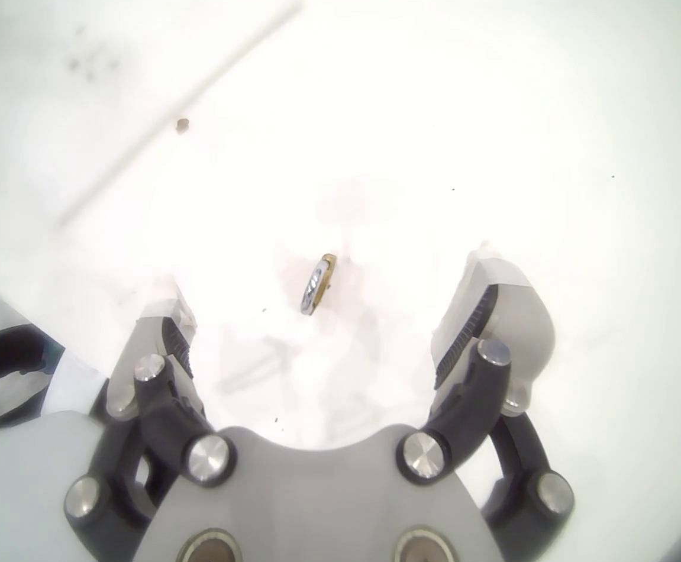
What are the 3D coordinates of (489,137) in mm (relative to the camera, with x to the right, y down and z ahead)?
(113, -108, 210)

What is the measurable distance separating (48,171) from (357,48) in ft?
0.987

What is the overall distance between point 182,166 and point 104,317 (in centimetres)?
15.9

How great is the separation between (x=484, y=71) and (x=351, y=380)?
26.4cm

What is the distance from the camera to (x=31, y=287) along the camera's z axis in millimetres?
252

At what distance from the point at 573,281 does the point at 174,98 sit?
35.4cm

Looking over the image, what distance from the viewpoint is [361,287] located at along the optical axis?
231 mm

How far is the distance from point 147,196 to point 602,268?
14.74 inches

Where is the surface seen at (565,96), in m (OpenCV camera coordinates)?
(0.170, -0.138, 0.202)

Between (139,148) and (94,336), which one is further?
(94,336)

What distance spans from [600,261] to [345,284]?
0.642ft

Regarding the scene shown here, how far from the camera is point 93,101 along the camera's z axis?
0.225 meters

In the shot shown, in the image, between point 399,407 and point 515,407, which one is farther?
point 399,407

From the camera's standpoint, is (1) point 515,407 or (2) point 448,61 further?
(2) point 448,61

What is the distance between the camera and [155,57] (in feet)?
0.714

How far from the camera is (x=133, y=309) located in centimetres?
24.8

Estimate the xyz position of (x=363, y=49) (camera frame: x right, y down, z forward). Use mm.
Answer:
(18, -180, 209)

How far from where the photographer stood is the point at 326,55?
211 millimetres

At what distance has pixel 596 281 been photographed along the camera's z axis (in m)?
0.216

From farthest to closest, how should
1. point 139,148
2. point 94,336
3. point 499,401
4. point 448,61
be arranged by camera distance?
point 94,336 → point 139,148 → point 448,61 → point 499,401

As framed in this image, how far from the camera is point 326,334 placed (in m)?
0.238

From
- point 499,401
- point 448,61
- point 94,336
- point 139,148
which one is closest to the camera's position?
point 499,401

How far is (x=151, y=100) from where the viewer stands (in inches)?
8.76
